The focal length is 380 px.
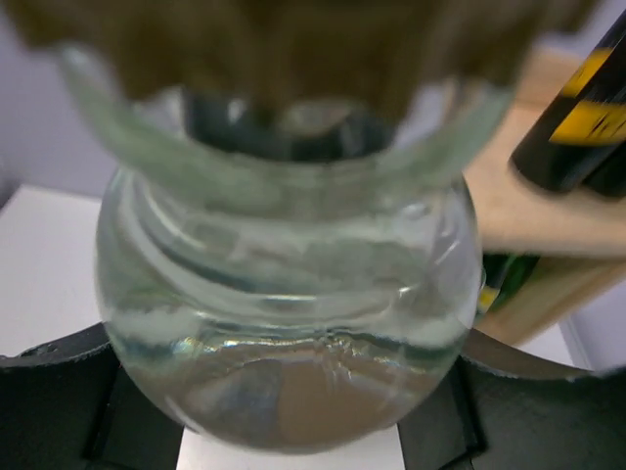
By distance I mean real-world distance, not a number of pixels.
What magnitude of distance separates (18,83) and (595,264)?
30.40 inches

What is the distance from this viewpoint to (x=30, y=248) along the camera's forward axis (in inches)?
24.97

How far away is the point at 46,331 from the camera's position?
0.560 metres

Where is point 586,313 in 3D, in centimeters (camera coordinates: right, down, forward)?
(60.3, 16.7, 83.1)

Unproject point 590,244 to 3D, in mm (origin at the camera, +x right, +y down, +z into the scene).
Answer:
(216, 5, 294)

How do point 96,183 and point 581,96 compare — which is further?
point 96,183

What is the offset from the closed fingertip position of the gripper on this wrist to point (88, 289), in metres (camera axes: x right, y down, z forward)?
(-0.355, 0.066, 0.466)

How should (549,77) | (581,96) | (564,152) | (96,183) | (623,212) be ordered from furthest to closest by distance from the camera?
(96,183), (549,77), (623,212), (564,152), (581,96)

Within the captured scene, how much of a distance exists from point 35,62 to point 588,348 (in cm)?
112.5

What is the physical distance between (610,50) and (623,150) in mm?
83

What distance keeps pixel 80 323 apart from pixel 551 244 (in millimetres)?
620

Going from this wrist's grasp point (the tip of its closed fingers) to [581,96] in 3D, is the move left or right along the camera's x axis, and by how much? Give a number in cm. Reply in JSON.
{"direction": "right", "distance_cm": 19.0}

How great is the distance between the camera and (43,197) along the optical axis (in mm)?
701

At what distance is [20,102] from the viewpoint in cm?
58.1

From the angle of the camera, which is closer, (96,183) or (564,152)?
(564,152)

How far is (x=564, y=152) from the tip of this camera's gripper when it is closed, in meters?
0.247

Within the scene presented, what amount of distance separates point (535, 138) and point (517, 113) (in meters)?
0.126

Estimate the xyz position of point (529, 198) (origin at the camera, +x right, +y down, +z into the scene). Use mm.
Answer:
(176, -32, 306)

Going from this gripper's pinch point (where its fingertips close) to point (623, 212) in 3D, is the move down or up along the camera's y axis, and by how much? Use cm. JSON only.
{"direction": "up", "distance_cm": 3.9}

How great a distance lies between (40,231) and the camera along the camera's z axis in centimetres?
65.7

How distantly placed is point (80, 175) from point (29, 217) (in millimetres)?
112

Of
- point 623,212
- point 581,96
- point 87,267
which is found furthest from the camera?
point 87,267

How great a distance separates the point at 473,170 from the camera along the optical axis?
31.3 cm

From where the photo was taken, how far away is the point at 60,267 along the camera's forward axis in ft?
2.054

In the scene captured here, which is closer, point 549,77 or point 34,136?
point 549,77

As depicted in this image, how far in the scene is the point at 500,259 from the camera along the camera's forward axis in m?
0.346

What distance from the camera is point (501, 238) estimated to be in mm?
273
